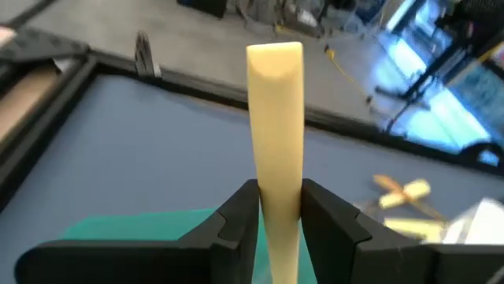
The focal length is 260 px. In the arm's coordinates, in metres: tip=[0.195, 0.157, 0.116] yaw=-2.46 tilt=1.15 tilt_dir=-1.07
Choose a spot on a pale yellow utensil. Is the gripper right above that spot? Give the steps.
Pale yellow utensil: at (275, 125)
Spot straight below the gripper: (278, 189)
Offset right in the image ≈ -0.016 m
Offset up in the image ≈ 0.001 m
Image right, in the arm's axes = (cos(yaw), sin(yaw)) = (cos(-2.46), sin(-2.46)) = (-0.777, -0.630)
Image up, in the arm's axes = (-sin(yaw), cos(yaw)) = (0.630, -0.777)
Move = offset right × image right + offset up × image up = -0.016 × (-0.777, -0.630) + 0.001 × (0.630, -0.777) = (0.013, 0.009) m
Target = tip + move = (0.195, 0.157) + (0.013, 0.009) = (0.208, 0.166) m
Length of the move = √(0.013² + 0.009²) = 0.016 m
Lined up (within 0.02 m)? 0.016 < 0.02, so yes
